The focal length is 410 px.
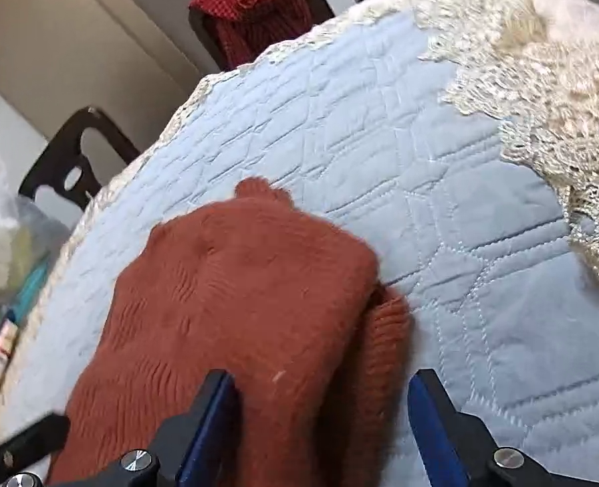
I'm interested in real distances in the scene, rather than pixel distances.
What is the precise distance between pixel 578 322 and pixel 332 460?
8.2cm

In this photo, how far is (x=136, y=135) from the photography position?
123.7 cm

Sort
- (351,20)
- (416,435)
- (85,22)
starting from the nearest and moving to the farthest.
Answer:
1. (416,435)
2. (351,20)
3. (85,22)

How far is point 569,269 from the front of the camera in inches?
4.27

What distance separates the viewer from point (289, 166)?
271 mm

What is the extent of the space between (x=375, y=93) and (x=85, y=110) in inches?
32.56

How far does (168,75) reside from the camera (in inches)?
43.27

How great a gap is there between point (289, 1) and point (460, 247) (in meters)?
0.963

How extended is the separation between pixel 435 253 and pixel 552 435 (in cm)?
8.1

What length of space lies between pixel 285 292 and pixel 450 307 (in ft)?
0.184

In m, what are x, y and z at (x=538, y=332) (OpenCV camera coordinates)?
(0.070, 0.025, 0.104)

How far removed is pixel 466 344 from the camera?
118mm

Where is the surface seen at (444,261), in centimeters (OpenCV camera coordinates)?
(5.3, 0.6, 14.3)

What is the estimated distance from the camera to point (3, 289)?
83.3 cm

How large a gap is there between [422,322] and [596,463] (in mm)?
75

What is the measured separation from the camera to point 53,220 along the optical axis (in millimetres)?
927

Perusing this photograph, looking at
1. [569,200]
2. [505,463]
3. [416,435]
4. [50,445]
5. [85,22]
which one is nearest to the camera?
[505,463]

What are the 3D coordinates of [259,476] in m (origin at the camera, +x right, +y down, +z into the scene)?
(-0.011, 0.058, 0.091)

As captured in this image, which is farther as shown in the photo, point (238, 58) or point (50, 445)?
point (238, 58)

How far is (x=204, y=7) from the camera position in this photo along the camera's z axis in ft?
3.169

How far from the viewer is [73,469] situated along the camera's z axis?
0.476 feet

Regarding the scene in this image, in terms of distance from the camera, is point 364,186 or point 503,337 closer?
point 503,337

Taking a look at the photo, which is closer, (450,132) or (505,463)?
(505,463)
